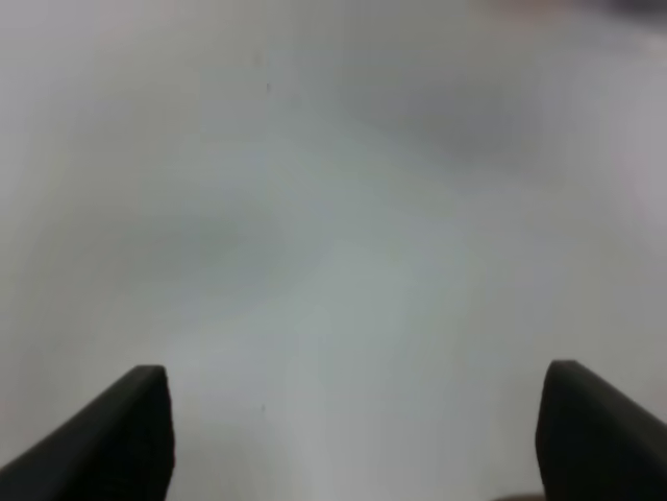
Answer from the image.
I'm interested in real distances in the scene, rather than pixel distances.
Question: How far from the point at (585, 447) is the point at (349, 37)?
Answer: 42.1 centimeters

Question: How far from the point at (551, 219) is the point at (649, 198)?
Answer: 7.3 centimeters

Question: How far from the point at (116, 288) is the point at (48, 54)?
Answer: 18.4 centimeters

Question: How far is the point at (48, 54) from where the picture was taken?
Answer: 45.0 centimeters

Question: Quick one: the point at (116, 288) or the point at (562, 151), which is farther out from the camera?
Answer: The point at (562, 151)

